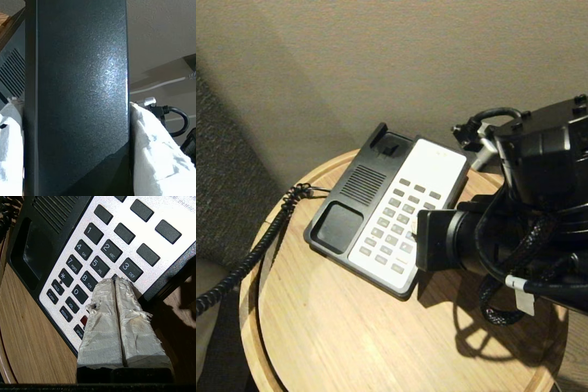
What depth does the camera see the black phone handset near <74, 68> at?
3.9 in
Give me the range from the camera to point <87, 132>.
3.8 in
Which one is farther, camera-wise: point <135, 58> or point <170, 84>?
point <170, 84>
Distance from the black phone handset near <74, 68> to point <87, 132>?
0.8 in
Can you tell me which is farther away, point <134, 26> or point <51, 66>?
point <134, 26>
